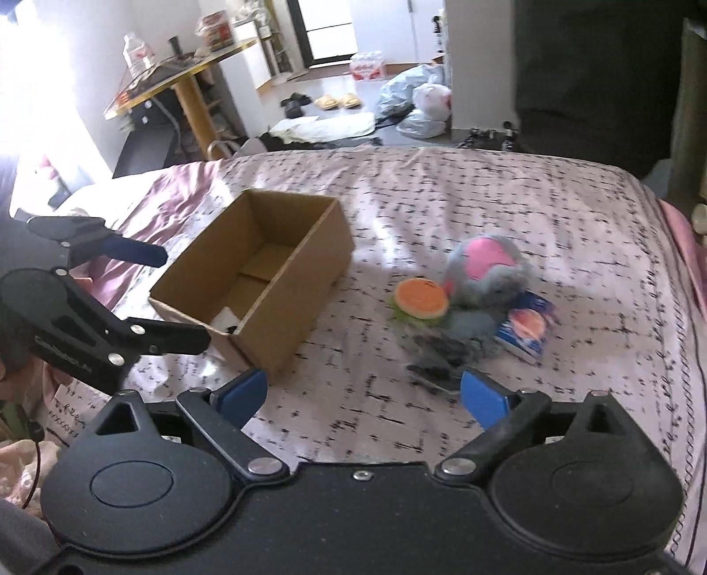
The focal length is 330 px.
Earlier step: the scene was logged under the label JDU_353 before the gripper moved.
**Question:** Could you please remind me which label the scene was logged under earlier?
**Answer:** JDU_353

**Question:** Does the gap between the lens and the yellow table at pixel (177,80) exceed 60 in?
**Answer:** no

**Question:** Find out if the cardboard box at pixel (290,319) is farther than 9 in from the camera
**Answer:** yes

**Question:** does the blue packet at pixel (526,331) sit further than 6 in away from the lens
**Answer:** yes

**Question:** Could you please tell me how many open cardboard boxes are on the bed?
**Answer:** There is one open cardboard box on the bed.

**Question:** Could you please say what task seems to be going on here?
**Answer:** It looks as though the gripper is being used to tidy the small items on the bed, perhaps into the box.

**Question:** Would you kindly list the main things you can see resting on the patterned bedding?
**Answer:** An open box, a grey and pink plush, a round orange item, a dark grey fuzzy item and a blue packet.

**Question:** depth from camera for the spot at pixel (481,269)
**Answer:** approx. 12.7 in

